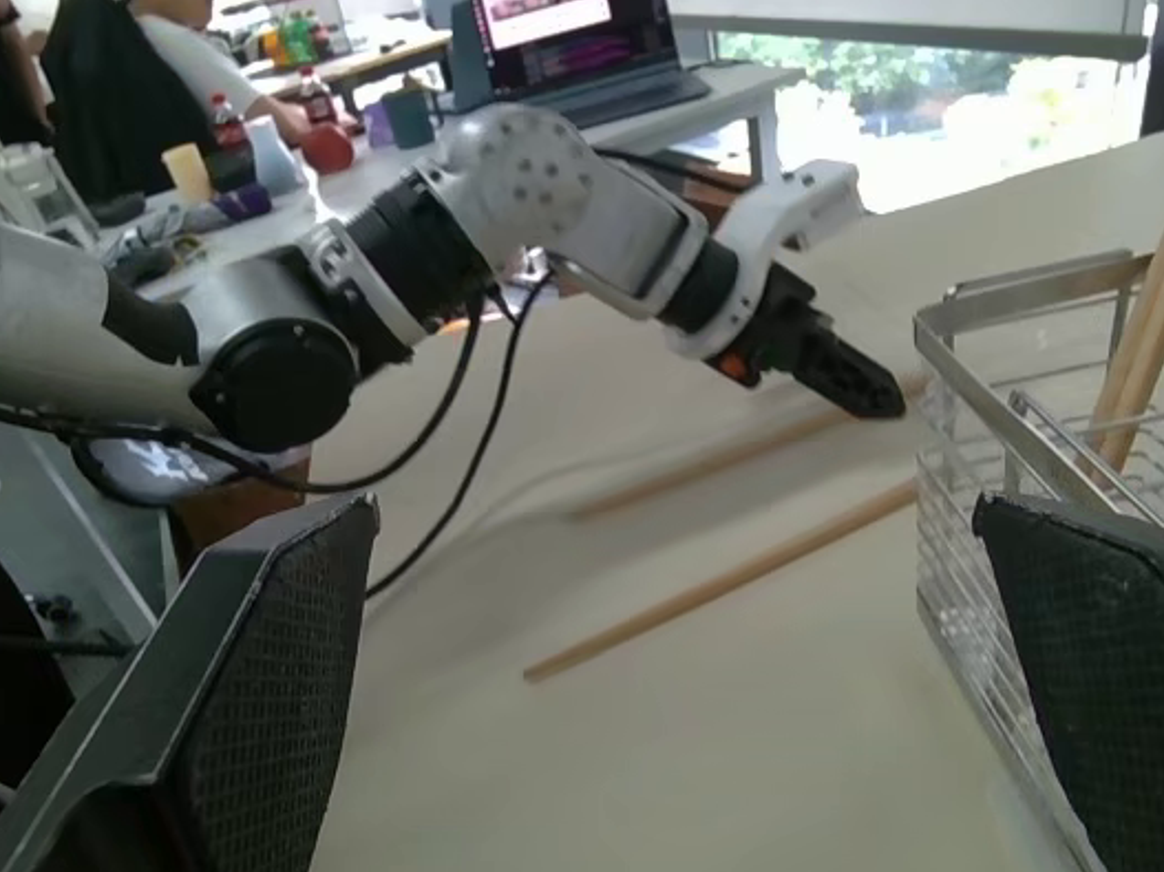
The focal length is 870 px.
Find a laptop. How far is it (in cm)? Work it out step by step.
Location: (575, 29)
Edges: (486, 67), (670, 18)
Apparent span = sqrt((670 - 486)**2 + (67 - 18)**2) = 190 px
Physical span ~ 25.8 cm
Distance from the camera = focal length * physical span / apparent span = 870 * 25.8 / 190 = 118.1 cm
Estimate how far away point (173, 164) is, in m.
1.16
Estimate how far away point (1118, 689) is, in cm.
7.5
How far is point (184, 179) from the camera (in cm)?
117.2
